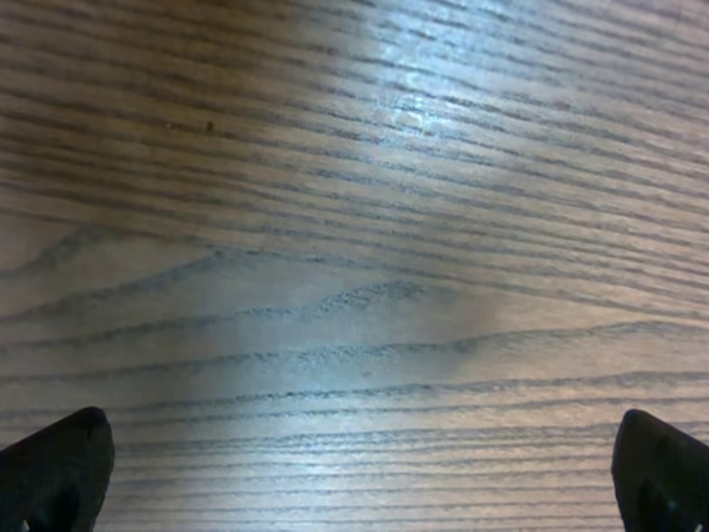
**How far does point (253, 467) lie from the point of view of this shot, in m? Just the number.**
0.15

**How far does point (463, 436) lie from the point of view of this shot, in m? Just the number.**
0.16

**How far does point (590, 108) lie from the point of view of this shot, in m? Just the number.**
0.12

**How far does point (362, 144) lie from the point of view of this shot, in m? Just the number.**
0.12

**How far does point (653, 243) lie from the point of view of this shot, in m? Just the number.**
0.13

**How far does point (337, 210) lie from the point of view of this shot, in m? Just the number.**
0.12

